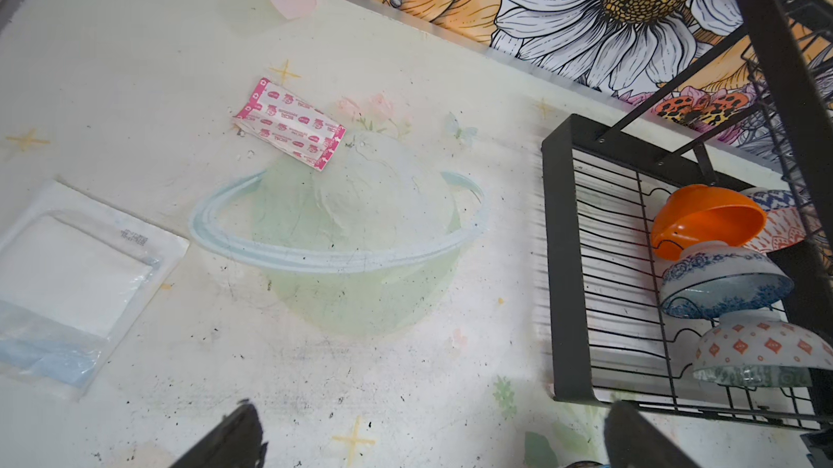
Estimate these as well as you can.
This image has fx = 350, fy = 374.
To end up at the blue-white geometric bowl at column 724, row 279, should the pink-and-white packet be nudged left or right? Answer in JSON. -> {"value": "right"}
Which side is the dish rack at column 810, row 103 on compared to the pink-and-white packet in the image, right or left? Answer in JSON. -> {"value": "right"}
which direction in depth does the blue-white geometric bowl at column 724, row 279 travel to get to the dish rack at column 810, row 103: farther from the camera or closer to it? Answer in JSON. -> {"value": "closer"}
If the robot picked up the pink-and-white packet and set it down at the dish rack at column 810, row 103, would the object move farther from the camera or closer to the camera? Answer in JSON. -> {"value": "closer"}
